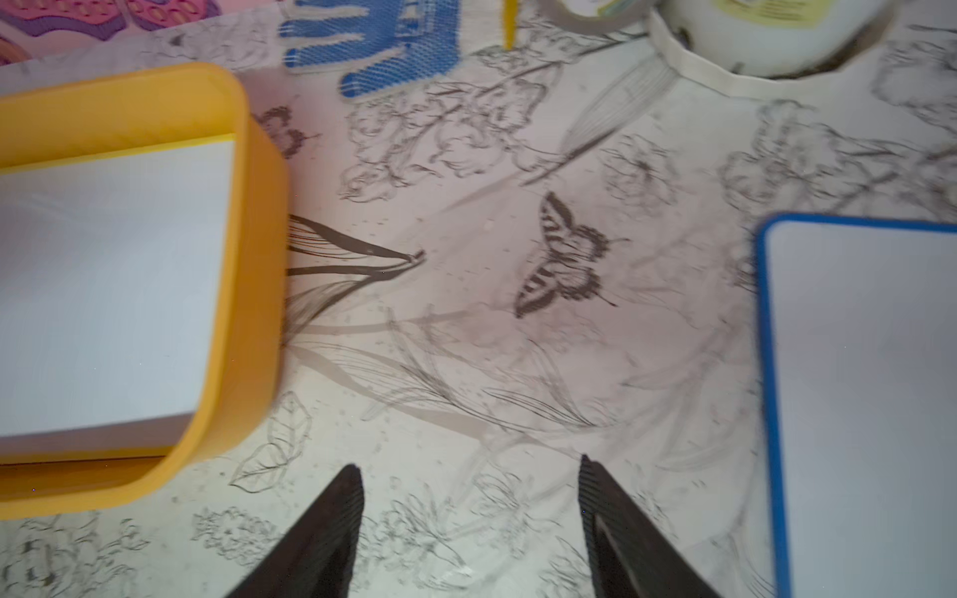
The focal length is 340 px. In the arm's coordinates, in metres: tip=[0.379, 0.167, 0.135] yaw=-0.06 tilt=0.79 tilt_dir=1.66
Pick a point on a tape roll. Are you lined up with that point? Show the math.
Tape roll: at (609, 23)
Where the gripper would land if lowered straight down: (500, 444)
Gap right in the picture ≈ 0.094 m
Gap up in the picture ≈ 0.293 m
Picture right, in the arm's axes = (cos(yaw), sin(yaw)) = (cos(-0.06), sin(-0.06)) = (0.998, -0.060)
Picture up, in the arm's axes = (-sin(yaw), cos(yaw)) = (0.060, 0.998)
Move = gap right × picture right + gap up × picture up = 0.094 × (0.998, -0.060) + 0.293 × (0.060, 0.998) = (0.111, 0.287) m
Goal = tip + move = (0.379, 0.167) + (0.111, 0.287) = (0.490, 0.454) m
Distance to move = √(0.111² + 0.287²) = 0.308 m
Lined up (within 0.02 m)? 0.308 ≥ 0.02, so no
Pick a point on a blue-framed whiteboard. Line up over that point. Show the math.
Blue-framed whiteboard: at (855, 279)
Where the gripper would land if lowered straight down: (500, 444)
Gap right in the picture ≈ 0.225 m
Gap up in the picture ≈ 0.095 m
Picture right, in the arm's axes = (cos(yaw), sin(yaw)) = (cos(-0.06), sin(-0.06)) = (0.998, -0.060)
Picture up, in the arm's axes = (-sin(yaw), cos(yaw)) = (0.060, 0.998)
Move = gap right × picture right + gap up × picture up = 0.225 × (0.998, -0.060) + 0.095 × (0.060, 0.998) = (0.230, 0.081) m
Goal = tip + move = (0.379, 0.167) + (0.230, 0.081) = (0.609, 0.248) m
Distance to move = √(0.230² + 0.081²) = 0.244 m
Lined up to begin with (within 0.02 m)? 0.244 ≥ 0.02, so no
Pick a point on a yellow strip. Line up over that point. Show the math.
Yellow strip: at (194, 144)
Where the gripper would land if lowered straight down: (500, 444)
Gap right in the picture ≈ -0.257 m
Gap up in the picture ≈ 0.219 m
Picture right, in the arm's axes = (cos(yaw), sin(yaw)) = (cos(-0.06), sin(-0.06)) = (0.998, -0.060)
Picture up, in the arm's axes = (-sin(yaw), cos(yaw)) = (0.060, 0.998)
Move = gap right × picture right + gap up × picture up = -0.257 × (0.998, -0.060) + 0.219 × (0.060, 0.998) = (-0.243, 0.234) m
Goal = tip + move = (0.379, 0.167) + (-0.243, 0.234) = (0.136, 0.401) m
Distance to move = √((-0.243)² + 0.234²) = 0.337 m
Lined up to begin with (within 0.02 m)? 0.337 ≥ 0.02, so no
